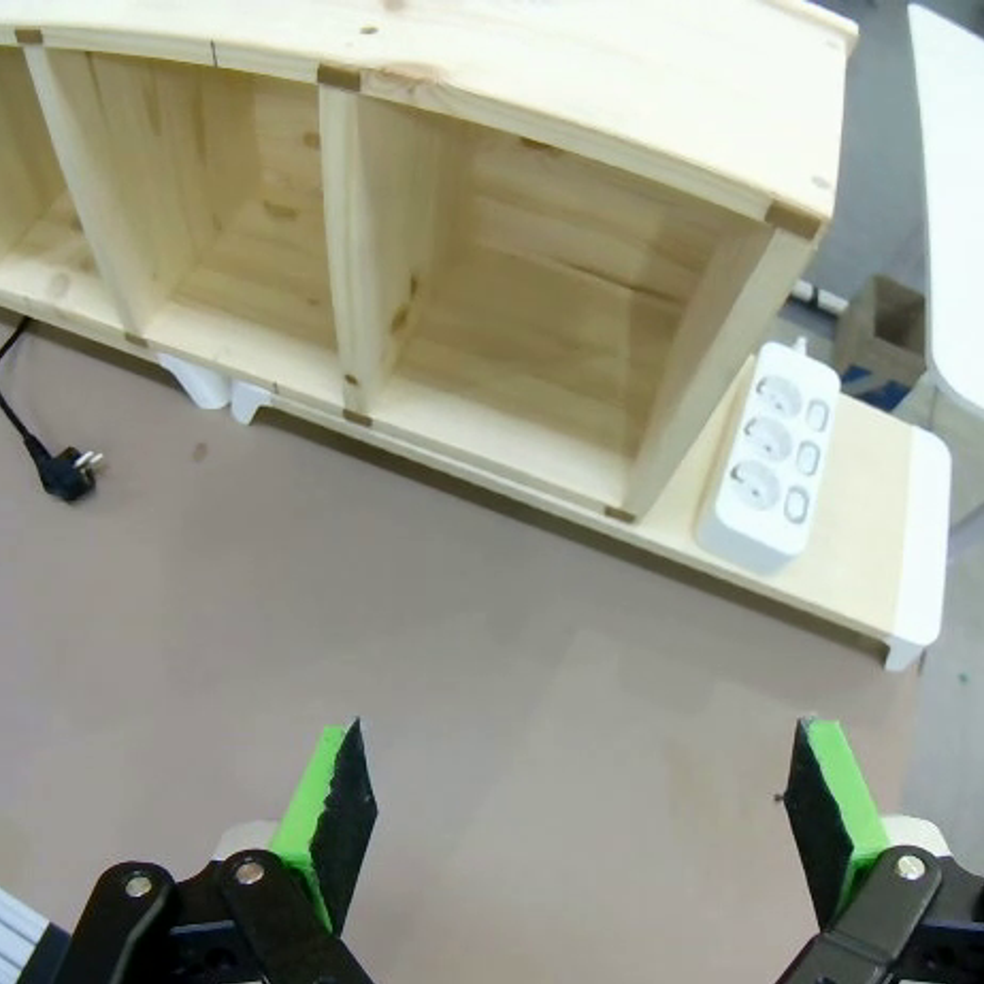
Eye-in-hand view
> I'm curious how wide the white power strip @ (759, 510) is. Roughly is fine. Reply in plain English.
About 3 inches.
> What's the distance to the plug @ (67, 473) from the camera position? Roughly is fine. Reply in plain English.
That's 19 inches.
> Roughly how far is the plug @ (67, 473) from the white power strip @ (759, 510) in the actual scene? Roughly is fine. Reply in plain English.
That's roughly 20 inches.
